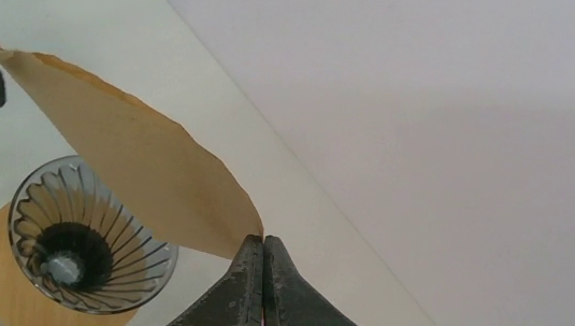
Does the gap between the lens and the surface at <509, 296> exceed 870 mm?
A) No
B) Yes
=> A
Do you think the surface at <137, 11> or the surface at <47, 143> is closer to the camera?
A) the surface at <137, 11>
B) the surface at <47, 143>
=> B
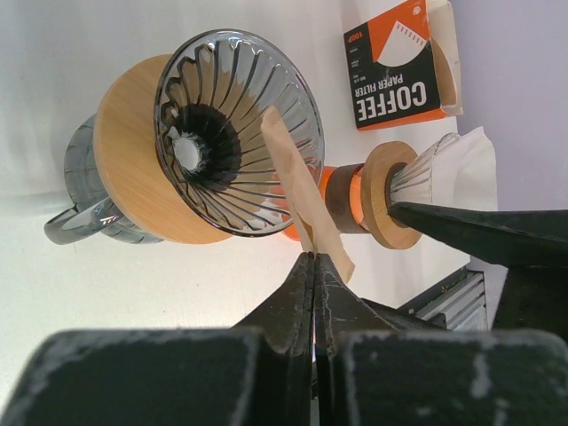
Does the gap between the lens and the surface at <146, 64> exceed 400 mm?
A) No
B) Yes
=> A
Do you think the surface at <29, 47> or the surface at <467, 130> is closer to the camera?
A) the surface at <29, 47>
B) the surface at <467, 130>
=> A
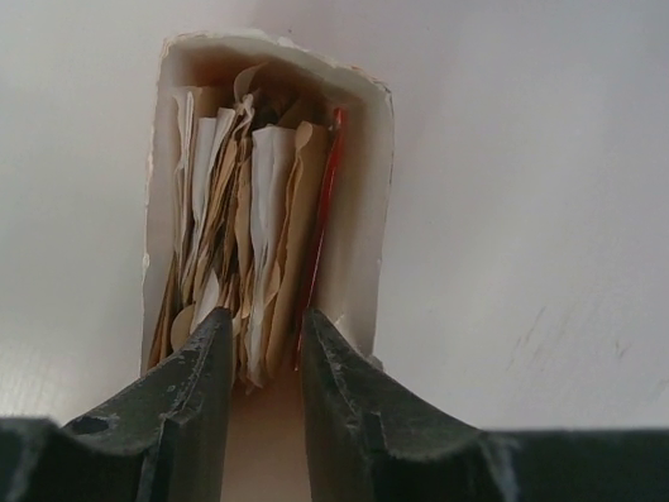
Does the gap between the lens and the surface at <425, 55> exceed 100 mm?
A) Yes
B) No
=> A
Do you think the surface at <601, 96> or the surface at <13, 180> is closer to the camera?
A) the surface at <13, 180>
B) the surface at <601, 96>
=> A
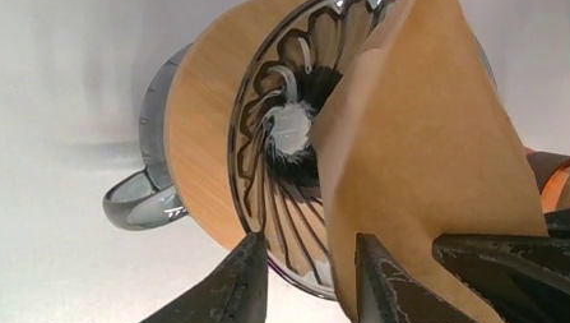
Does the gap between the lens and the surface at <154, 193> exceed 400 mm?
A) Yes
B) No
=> B
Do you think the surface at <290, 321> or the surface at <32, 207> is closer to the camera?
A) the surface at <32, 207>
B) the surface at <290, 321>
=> A
